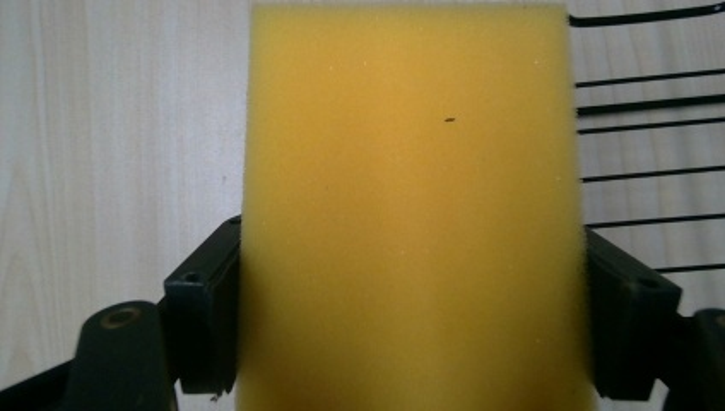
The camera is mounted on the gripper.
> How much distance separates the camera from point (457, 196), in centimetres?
6.3 centimetres
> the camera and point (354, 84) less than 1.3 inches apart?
nope
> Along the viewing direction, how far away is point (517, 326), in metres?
0.062 metres
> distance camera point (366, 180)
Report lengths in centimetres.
6.4 centimetres
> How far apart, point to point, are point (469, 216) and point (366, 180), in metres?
0.018 metres
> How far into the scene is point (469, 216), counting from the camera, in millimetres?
63 millimetres
